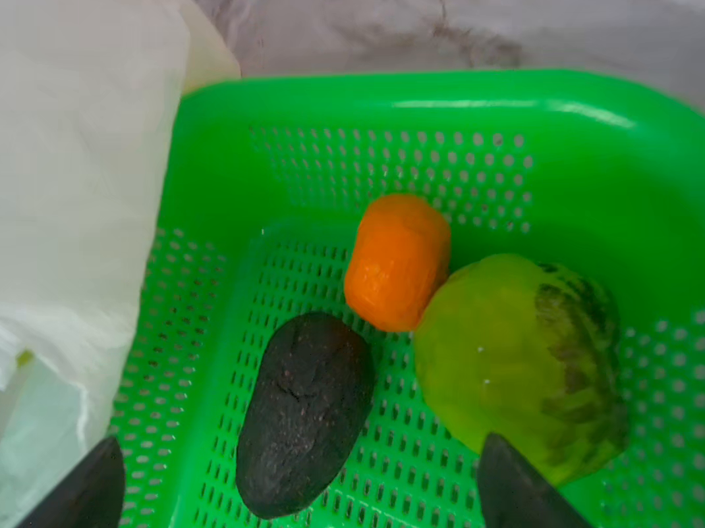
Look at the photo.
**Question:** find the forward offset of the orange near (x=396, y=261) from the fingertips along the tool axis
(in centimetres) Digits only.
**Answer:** 10.4

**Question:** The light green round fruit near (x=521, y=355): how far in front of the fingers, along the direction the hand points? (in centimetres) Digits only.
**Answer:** 4.7

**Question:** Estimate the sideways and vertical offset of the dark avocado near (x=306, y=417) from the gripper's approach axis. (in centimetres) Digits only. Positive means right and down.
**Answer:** 0.1, 7.6

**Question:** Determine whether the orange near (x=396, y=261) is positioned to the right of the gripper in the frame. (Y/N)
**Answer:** Y

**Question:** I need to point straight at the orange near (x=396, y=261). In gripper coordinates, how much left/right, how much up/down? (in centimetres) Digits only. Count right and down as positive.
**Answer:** 4.1, 2.0

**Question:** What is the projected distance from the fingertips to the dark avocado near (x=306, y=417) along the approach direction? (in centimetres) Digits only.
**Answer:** 7.4

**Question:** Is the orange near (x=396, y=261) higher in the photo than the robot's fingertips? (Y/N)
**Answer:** Y

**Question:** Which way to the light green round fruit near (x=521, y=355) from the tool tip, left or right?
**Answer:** right

